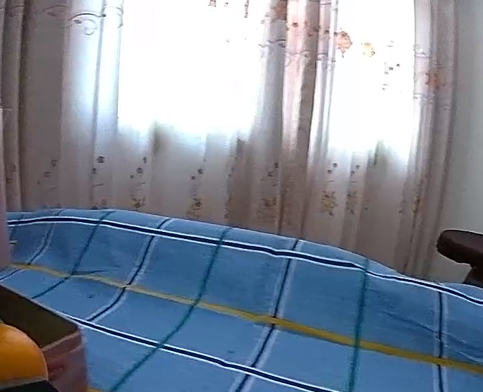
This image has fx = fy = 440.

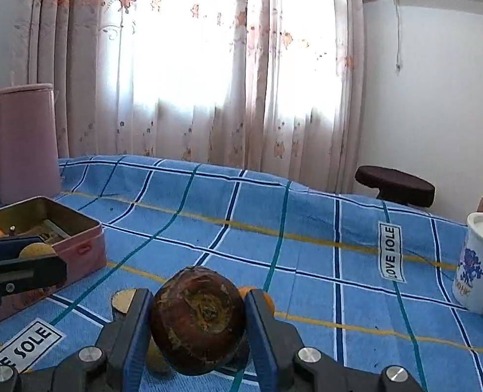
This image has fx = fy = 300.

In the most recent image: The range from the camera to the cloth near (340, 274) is 0.33 meters.
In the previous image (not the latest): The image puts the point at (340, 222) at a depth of 1.83 meters.
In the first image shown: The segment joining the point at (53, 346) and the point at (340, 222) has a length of 1.69 meters.
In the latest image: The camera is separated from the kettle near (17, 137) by 0.40 meters.
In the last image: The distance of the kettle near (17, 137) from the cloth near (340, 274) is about 0.54 meters.
